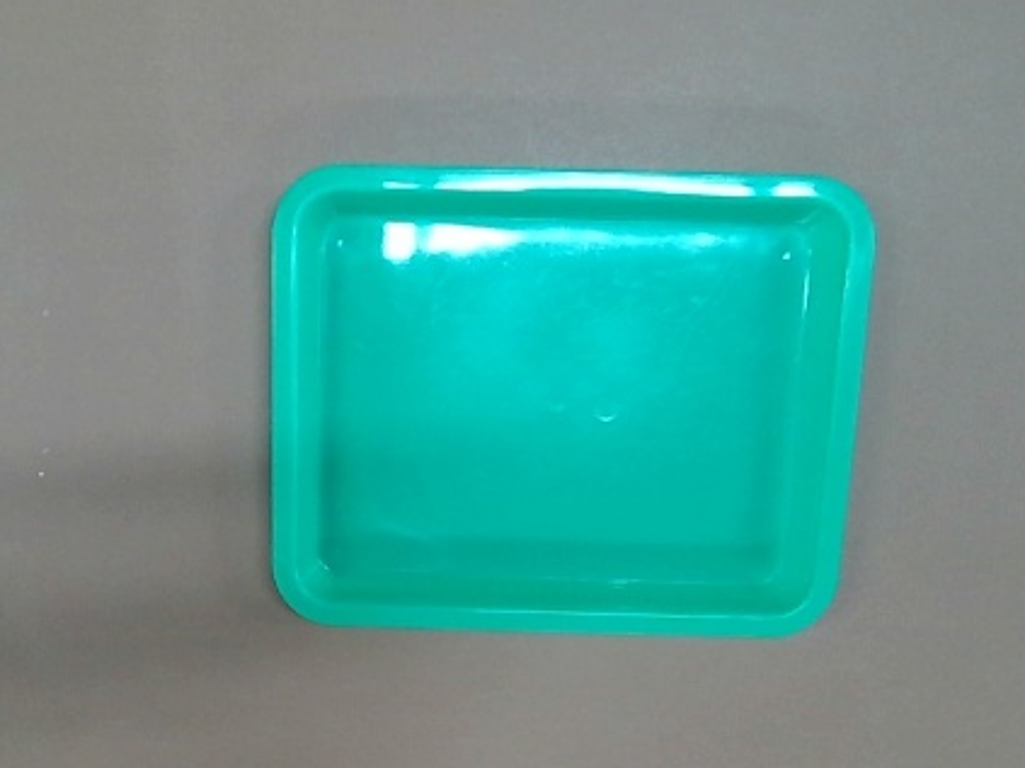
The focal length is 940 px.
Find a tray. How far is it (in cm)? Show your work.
Position in the image: (565, 391)
Opposite edges: (273, 395), (857, 407)
Span in pixels = sqrt((857 - 273)^2 + (407 - 395)^2) = 584 px
True span: about 33.5 cm
Distance from the camera = focal length * true span / span in pixels = 940 * 33.5 / 584 = 53.9 cm
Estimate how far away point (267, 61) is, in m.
0.527
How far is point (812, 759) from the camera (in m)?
0.596
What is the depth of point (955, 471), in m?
0.559
